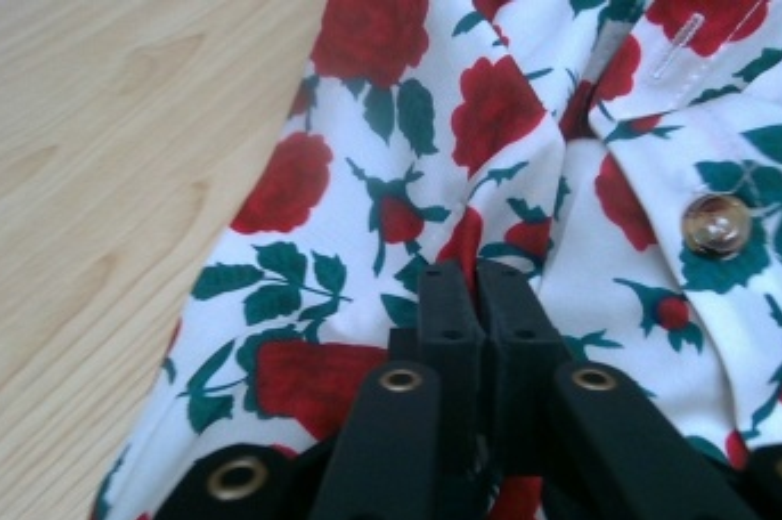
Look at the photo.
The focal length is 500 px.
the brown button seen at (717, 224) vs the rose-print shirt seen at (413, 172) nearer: the brown button
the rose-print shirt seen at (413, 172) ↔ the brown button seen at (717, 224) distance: 3 inches
